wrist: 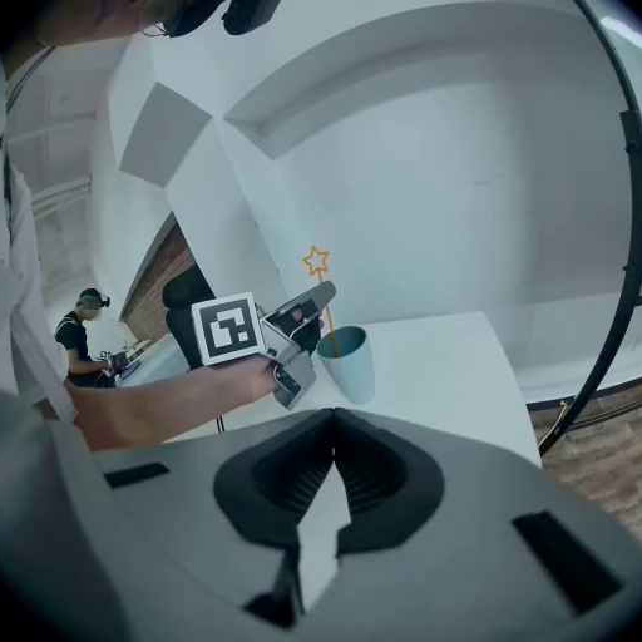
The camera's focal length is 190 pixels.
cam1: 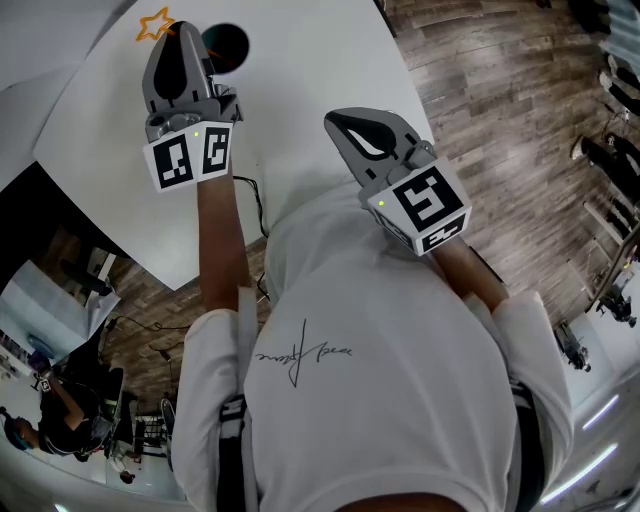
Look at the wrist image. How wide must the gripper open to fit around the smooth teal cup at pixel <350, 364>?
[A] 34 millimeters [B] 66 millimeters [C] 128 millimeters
[B]
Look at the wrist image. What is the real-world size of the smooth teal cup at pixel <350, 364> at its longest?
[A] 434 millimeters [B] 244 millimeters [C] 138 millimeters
[C]
